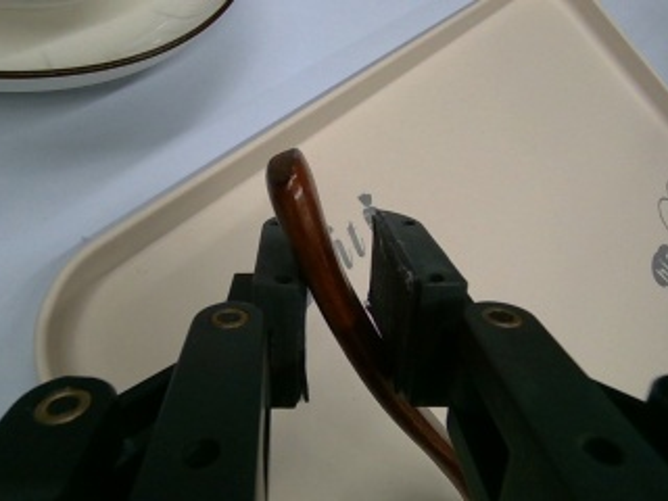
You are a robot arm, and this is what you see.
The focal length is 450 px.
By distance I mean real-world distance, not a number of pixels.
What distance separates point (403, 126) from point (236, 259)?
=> about 4.1 inches
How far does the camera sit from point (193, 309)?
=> about 5.5 inches
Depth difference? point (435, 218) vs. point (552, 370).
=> about 5.3 inches
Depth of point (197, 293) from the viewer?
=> about 5.6 inches
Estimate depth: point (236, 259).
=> about 6.0 inches
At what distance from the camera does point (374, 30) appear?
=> about 8.8 inches
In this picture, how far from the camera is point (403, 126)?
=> about 8.2 inches
